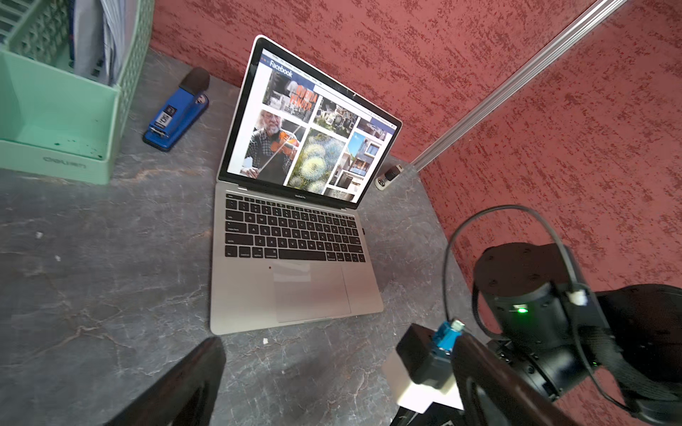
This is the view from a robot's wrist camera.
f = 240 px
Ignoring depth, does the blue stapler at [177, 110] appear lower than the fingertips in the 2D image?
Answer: No.
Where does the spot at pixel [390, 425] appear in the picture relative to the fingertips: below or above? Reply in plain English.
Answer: The spot at pixel [390, 425] appears below the fingertips in the picture.
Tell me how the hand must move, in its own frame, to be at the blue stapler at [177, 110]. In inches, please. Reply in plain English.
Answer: 9.5 inches left, 2.1 inches up and 12.7 inches forward in the hand's frame.
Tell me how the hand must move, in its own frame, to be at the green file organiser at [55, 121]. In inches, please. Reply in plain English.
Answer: 13.1 inches left, 1.9 inches up and 9.2 inches forward in the hand's frame.
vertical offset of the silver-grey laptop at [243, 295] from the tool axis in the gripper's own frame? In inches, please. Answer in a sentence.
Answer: The TCP, moving up or down in gripper coordinates to center on the silver-grey laptop at [243, 295], needs to go 6.0 inches down.
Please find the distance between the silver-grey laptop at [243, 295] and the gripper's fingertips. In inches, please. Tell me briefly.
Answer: About 10.5 inches.
